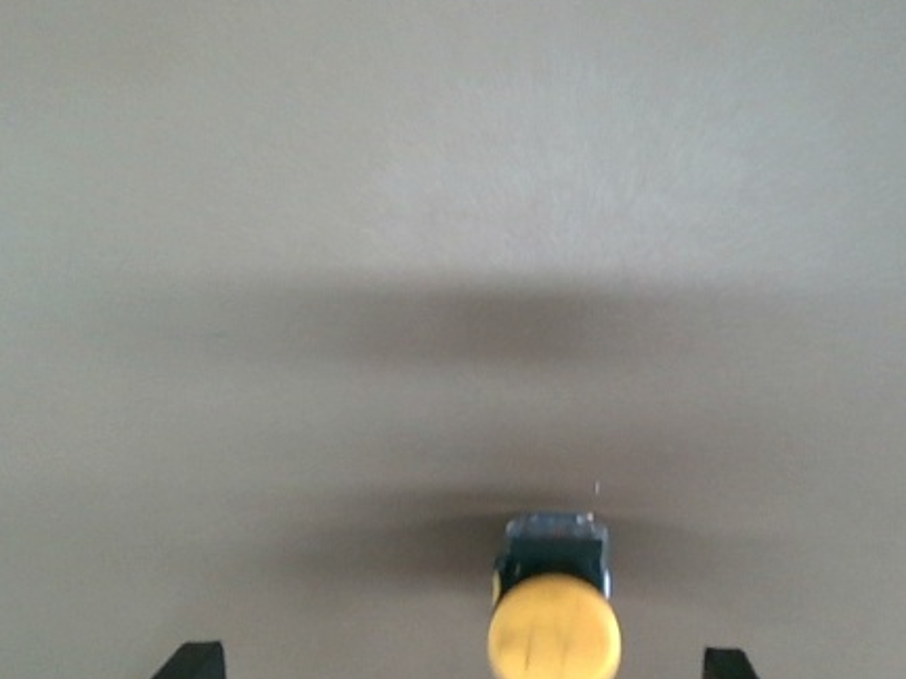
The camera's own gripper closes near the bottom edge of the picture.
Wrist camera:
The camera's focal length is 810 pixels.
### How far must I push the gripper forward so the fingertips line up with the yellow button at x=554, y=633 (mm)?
Approximately 65 mm.

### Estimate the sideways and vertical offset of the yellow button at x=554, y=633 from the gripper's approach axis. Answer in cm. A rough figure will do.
Move 2 cm right and 2 cm down.

